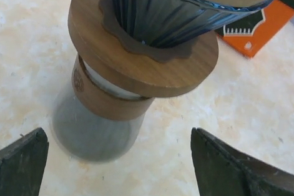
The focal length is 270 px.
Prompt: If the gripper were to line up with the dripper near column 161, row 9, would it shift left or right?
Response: Right.

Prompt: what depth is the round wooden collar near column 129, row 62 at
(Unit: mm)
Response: About 147mm.

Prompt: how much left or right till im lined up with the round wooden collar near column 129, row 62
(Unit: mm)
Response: 6mm right.

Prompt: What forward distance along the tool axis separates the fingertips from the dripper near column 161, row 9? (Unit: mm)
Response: About 27mm.

